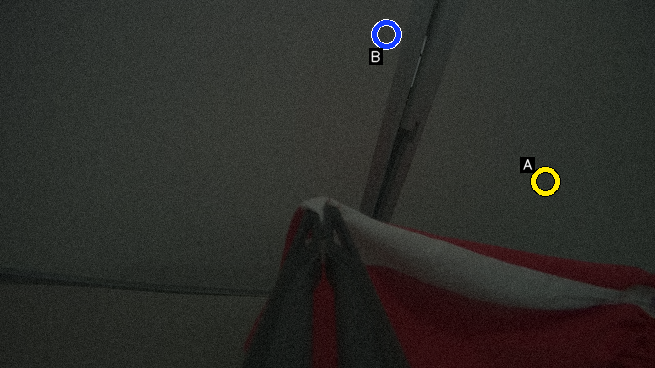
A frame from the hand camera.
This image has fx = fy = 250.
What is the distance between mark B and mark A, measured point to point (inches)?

16.9 inches

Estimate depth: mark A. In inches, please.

19.2 inches

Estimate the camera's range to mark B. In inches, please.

13.6 inches

